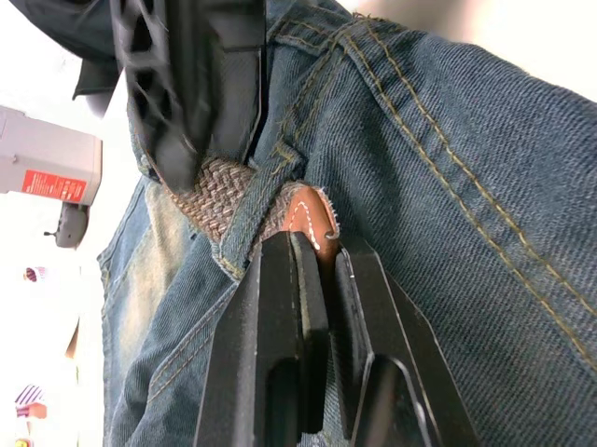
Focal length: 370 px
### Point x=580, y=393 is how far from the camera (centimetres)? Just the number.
6.9

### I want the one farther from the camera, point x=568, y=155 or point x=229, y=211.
point x=229, y=211

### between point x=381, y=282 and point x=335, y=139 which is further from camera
point x=335, y=139

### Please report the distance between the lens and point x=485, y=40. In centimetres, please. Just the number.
10.7

